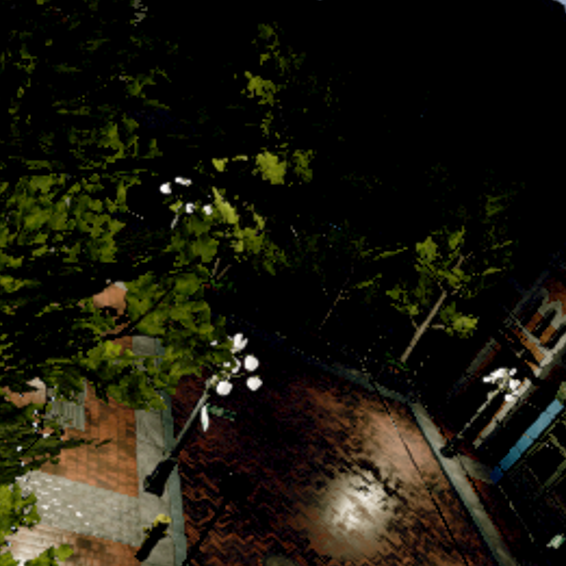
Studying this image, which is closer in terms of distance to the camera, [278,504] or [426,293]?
[278,504]

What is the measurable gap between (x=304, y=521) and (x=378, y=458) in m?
5.34

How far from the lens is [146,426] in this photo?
14921 millimetres

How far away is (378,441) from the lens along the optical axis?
20.8m

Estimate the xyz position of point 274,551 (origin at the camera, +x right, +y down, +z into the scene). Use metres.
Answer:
(-0.18, 5.54, 13.46)

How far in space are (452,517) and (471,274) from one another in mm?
7531

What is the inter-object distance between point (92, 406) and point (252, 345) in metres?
8.12

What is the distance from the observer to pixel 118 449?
13.7 meters

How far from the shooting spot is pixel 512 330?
25.8m

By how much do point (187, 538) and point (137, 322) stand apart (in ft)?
30.9

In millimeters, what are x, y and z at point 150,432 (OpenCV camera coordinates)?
(-2829, 3291, 14789)

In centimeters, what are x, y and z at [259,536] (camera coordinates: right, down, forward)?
(-50, 528, 1366)

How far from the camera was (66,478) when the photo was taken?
12225 mm

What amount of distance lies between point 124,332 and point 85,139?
1.36 meters

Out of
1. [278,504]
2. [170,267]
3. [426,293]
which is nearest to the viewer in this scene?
[170,267]

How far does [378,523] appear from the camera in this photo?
16526 mm

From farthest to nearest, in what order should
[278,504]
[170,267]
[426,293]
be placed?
[426,293] > [278,504] > [170,267]

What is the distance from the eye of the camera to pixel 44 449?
4260 millimetres

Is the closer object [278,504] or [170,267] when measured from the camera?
[170,267]

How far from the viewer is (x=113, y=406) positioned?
15.0 meters

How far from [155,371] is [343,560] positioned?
38.3 ft

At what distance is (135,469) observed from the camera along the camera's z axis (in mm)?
13430
